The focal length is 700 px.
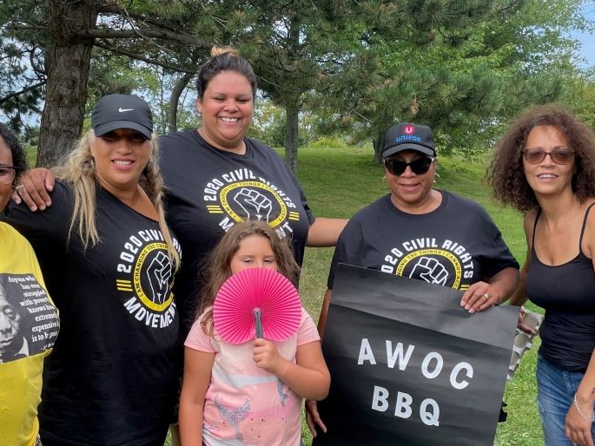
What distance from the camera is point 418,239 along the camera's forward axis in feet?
10.0

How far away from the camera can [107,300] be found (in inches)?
104

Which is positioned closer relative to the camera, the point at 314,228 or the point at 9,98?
the point at 314,228

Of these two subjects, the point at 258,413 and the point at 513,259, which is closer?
the point at 258,413

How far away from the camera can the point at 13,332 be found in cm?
224

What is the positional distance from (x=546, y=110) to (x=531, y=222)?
1.63 ft

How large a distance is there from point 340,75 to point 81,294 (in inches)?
271

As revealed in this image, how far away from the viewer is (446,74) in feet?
30.6

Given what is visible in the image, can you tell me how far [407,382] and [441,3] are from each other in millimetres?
6957

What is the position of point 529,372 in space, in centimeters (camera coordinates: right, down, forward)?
(223, 144, 663)

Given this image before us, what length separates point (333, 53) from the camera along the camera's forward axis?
919cm

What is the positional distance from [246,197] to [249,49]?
5.56 metres

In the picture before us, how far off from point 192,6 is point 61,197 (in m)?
6.91

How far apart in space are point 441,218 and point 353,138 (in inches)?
355

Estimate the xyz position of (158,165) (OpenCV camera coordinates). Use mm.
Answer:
(-623, -260, 3144)

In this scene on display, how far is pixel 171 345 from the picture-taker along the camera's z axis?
2.81 m

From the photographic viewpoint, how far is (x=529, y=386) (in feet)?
20.5

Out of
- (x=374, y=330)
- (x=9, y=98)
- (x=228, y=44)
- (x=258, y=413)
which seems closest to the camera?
(x=258, y=413)

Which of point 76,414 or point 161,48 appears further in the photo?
point 161,48

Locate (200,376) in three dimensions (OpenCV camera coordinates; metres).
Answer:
(-0.37, 0.59, 2.68)

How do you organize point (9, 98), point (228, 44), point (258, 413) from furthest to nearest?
point (9, 98), point (228, 44), point (258, 413)

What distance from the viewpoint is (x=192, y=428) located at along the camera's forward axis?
2.67 meters

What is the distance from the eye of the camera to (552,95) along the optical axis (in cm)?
1044
